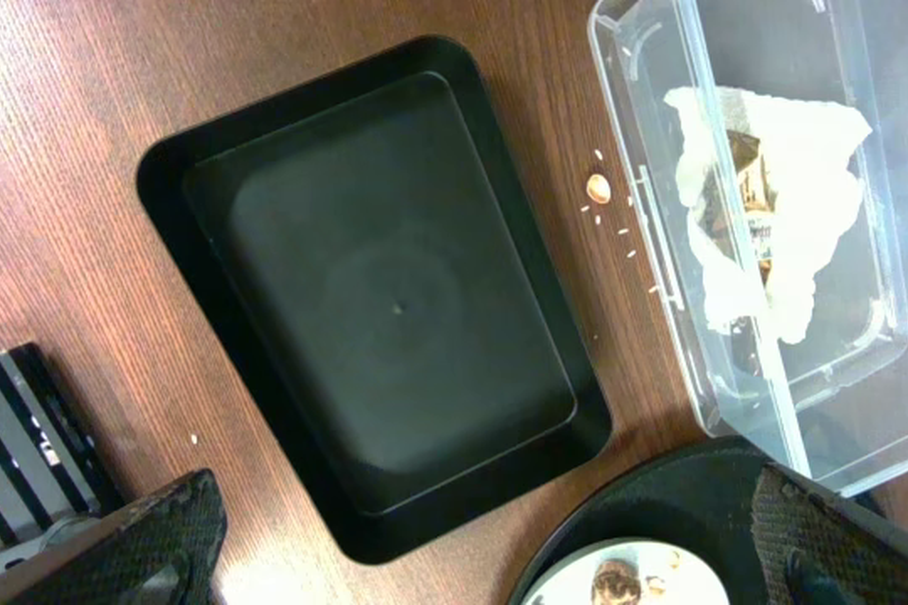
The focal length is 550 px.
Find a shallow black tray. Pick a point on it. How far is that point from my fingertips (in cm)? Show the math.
Where the fingertips would meet: pixel (488, 497), depth ≈ 9.5 cm
Shallow black tray: pixel (335, 202), depth ≈ 32.9 cm
Forward = object depth − fingertip depth = 32.9 − 9.5 = 23.4 cm
Right of the fingertips ≈ -9.5 cm
Down from the fingertips ≈ -9.5 cm
Straight-line distance = √(forward² + right² + down²) = √(23.4² + (-9.5)² + (-9.5)²) = 27.0 cm
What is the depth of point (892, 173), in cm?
39.1
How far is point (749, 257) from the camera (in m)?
0.275
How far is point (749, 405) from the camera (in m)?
0.363
